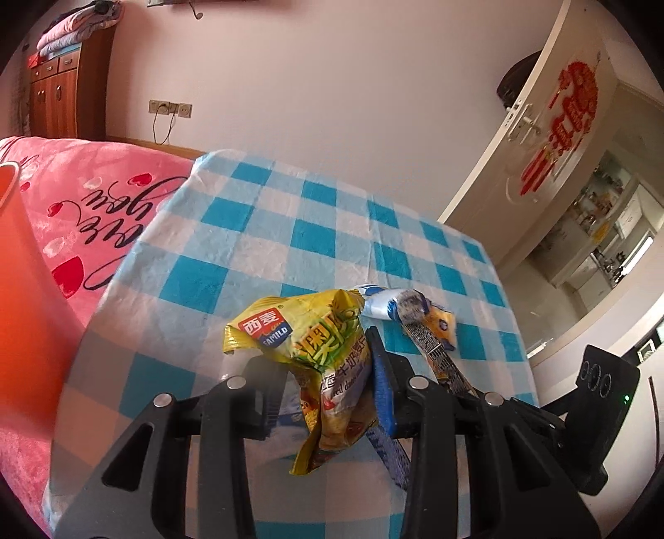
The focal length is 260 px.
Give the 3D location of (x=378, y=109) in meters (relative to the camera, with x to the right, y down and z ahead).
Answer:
(0.261, -0.846, 1.122)

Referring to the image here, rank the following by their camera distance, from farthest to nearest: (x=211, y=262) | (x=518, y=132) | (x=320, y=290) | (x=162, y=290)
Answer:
(x=518, y=132) → (x=320, y=290) → (x=211, y=262) → (x=162, y=290)

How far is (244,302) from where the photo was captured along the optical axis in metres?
0.228

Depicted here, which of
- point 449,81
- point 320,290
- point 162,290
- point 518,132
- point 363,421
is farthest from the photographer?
point 449,81

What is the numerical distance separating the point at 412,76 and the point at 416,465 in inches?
56.57

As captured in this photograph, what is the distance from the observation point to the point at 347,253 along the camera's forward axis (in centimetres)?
32.3

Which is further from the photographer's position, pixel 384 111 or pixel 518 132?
pixel 384 111

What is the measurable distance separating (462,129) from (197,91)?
4.975 ft

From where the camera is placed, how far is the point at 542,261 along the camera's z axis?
2649 millimetres

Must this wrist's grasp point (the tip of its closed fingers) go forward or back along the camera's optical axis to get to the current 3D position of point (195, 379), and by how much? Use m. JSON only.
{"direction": "forward", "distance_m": 0.036}

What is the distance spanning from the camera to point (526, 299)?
225.4 cm

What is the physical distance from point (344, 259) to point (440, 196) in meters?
1.423

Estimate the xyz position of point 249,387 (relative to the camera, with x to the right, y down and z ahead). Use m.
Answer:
(-0.025, 0.037, 0.073)

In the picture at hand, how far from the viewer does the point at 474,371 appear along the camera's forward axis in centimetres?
26.7

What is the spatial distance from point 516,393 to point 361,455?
0.266 m

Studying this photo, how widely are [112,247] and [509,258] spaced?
206.9 centimetres

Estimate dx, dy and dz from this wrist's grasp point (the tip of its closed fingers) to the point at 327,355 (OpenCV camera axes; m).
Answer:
(0.000, -0.004, -0.040)

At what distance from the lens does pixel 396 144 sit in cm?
125.9

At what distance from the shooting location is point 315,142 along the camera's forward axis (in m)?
1.290

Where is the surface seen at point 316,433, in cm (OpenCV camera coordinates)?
(-0.5, 6.9, 9.2)

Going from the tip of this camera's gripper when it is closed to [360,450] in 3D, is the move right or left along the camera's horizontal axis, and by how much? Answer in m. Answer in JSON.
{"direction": "right", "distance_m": 0.026}

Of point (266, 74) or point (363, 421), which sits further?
point (266, 74)

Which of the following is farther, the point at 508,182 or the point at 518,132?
the point at 508,182

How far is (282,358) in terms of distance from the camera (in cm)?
9.2

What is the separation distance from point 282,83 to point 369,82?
44.7cm

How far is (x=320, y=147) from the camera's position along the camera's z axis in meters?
1.310

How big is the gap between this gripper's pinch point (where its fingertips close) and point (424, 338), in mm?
106
